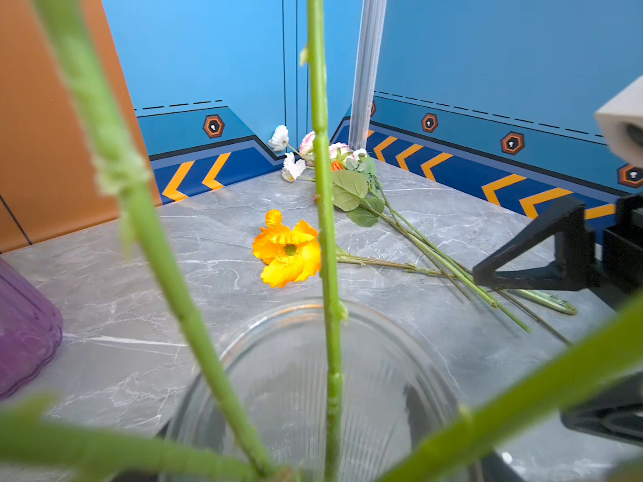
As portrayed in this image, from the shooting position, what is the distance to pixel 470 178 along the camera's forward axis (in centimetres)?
67.8

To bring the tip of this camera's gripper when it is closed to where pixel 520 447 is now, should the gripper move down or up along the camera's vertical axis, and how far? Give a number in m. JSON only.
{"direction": "down", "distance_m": 0.119}

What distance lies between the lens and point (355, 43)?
2.371 feet

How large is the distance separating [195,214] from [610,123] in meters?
0.520

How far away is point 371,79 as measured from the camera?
765 mm

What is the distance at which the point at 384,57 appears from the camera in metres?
0.729

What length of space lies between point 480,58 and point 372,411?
2.378 feet

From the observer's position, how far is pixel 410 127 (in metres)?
0.744

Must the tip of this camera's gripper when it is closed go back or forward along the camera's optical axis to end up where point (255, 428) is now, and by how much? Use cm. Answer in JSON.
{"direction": "back", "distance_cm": 2.6}

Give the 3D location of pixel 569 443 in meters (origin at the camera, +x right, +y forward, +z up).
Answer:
(0.219, 0.246, -0.168)

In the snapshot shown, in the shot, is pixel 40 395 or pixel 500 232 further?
pixel 500 232

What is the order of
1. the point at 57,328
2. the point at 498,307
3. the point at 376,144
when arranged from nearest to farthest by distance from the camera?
1. the point at 57,328
2. the point at 498,307
3. the point at 376,144

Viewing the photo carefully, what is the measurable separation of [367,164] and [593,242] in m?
0.474

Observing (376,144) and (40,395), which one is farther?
(376,144)

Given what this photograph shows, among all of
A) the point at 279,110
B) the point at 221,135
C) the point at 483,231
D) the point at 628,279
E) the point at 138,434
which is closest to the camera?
the point at 628,279

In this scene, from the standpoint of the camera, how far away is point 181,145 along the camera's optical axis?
529 mm

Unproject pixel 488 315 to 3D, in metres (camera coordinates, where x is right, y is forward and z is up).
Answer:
(0.214, 0.352, -0.089)

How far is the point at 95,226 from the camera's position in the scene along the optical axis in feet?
1.471

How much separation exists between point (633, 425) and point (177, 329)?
0.352 meters

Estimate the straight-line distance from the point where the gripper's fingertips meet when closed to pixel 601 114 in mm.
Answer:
170

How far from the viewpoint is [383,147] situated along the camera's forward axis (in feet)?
2.718

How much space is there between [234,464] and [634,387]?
149 mm

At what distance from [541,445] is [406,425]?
21.2 centimetres

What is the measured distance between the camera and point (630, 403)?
10.7cm

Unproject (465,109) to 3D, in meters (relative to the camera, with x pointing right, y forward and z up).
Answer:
(0.337, 0.635, 0.291)

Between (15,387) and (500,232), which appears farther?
(500,232)

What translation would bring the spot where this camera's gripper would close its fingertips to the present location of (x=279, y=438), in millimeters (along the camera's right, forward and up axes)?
(-19, 41, -43)
